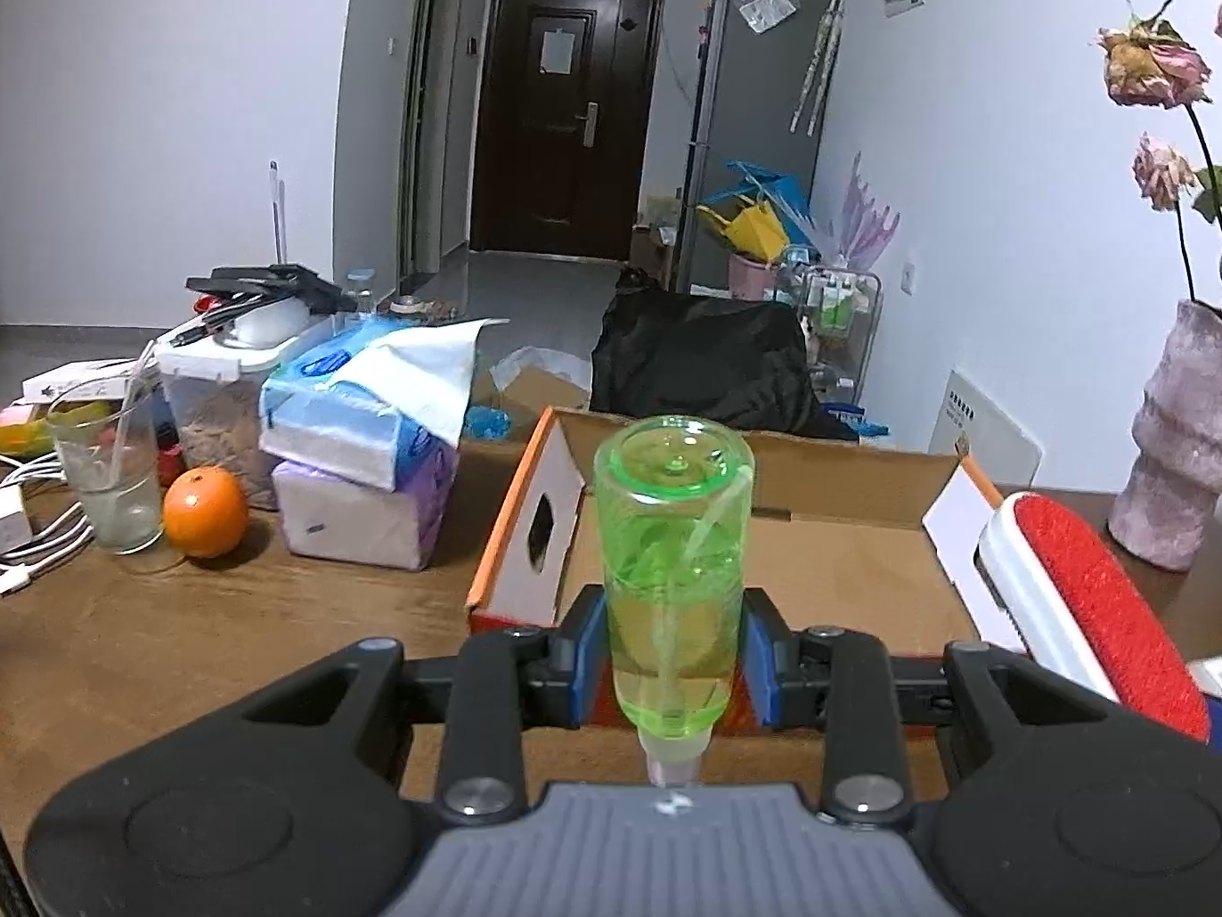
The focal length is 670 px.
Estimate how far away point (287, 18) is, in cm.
189.0
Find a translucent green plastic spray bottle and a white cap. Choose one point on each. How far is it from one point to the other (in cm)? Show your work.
Translucent green plastic spray bottle: at (672, 480), depth ~ 12.4 cm
White cap: at (672, 757), depth ~ 16.4 cm
Difference across the image ~ 7.8 cm
Depth difference = 16.4 - 12.4 = 4.0 cm
Straight-line distance = sqrt(difference across the image**2 + depth difference**2) = sqrt(7.8**2 + 4.0**2) = 8.8 cm
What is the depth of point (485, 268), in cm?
409.9
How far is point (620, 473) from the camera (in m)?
0.12
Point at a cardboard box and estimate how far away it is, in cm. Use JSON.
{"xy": [840, 549], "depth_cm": 49.2}
